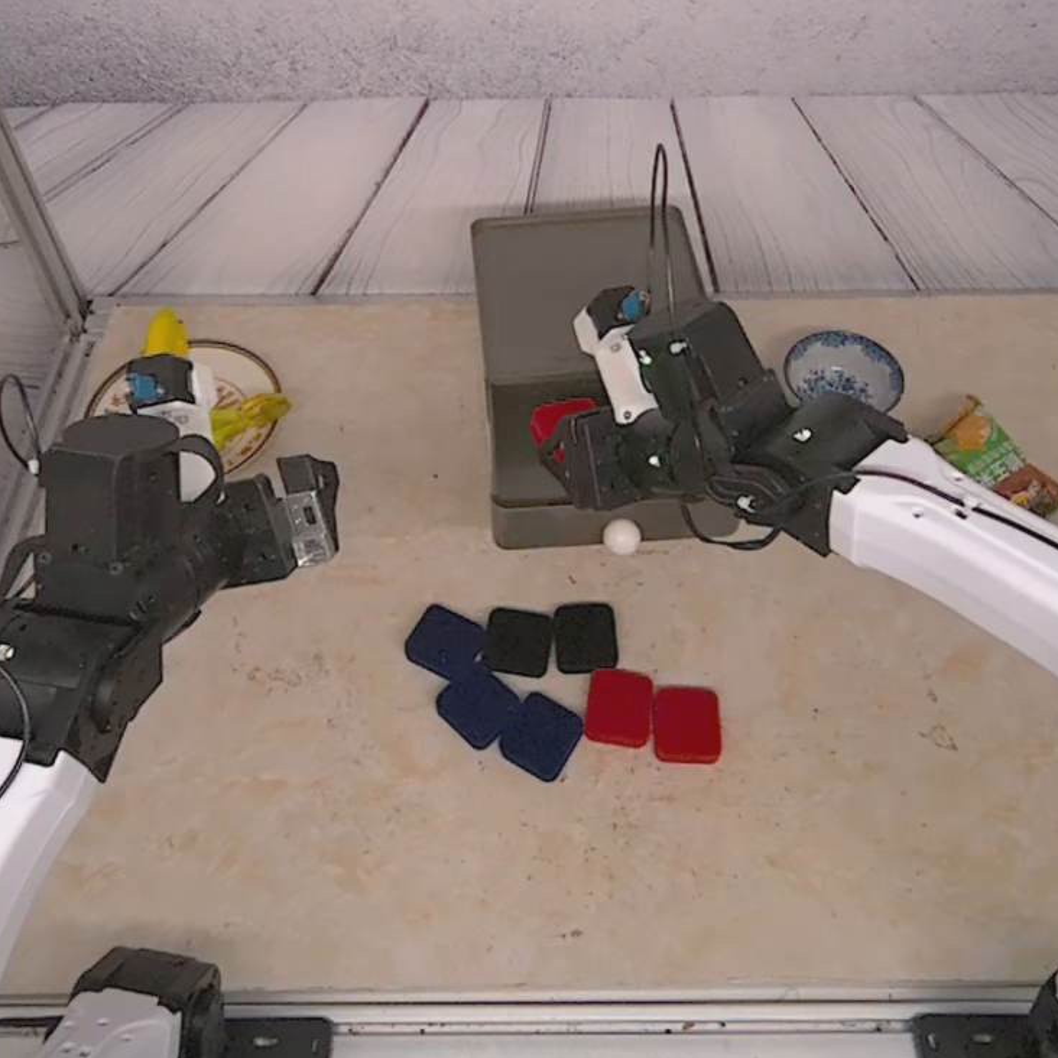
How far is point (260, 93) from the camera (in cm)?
107.8
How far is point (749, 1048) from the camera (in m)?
0.76
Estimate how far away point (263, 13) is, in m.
1.01
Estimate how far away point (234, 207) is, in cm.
118.1
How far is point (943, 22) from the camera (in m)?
1.02
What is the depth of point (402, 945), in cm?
81.1
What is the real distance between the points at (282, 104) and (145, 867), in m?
0.70
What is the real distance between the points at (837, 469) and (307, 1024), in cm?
54.6
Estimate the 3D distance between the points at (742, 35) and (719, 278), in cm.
30.8
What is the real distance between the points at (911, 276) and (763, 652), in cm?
52.4
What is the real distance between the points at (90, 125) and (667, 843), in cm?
86.2
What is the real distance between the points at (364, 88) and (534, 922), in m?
0.76
